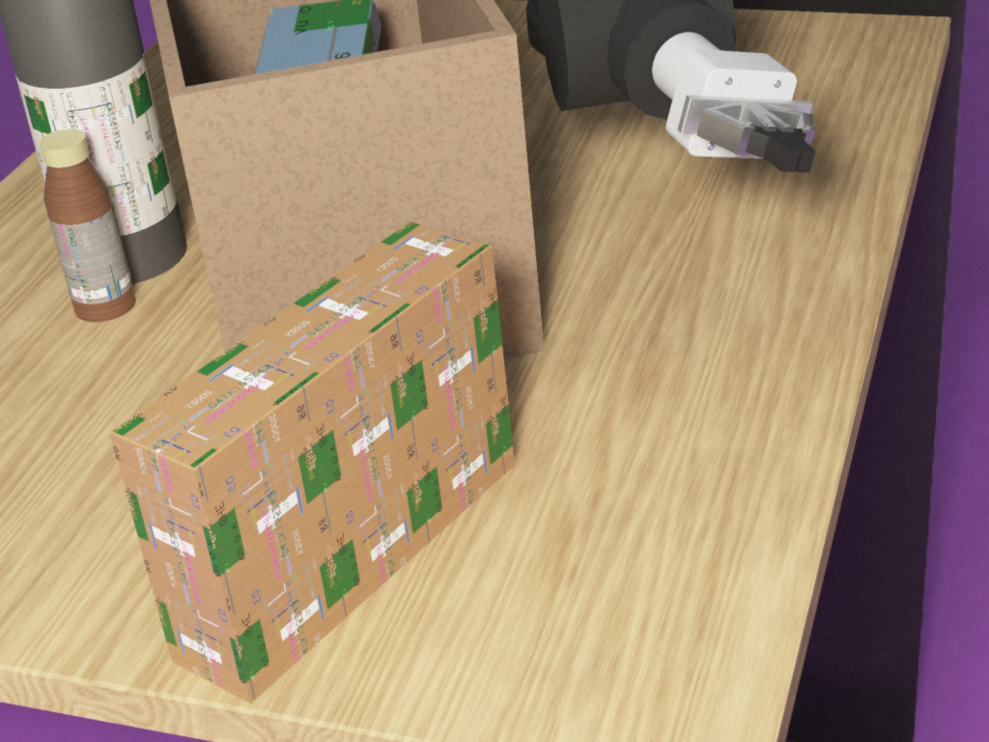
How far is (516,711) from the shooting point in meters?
0.84

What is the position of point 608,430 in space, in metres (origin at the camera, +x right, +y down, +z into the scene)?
(0.069, 0.036, 1.023)

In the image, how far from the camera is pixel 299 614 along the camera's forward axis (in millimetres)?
871

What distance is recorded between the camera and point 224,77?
125.5 cm

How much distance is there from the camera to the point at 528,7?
1484mm

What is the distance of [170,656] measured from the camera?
88.7 cm

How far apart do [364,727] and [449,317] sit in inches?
8.58

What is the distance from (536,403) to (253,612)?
0.905ft

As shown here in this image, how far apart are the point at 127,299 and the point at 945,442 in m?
1.62

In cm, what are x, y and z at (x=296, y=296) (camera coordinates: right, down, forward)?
(-12.1, -4.6, 103.4)

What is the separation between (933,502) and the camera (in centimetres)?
239.9

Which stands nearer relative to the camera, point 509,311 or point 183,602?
point 183,602

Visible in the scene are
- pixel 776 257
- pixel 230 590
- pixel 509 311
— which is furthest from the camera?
pixel 776 257

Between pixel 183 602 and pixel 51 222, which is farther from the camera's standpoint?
pixel 51 222

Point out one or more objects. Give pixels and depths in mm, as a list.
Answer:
- bottle (85,229): 1138 mm

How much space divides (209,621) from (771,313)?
451mm

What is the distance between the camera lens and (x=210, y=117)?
3.144 feet

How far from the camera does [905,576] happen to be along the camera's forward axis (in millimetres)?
1859
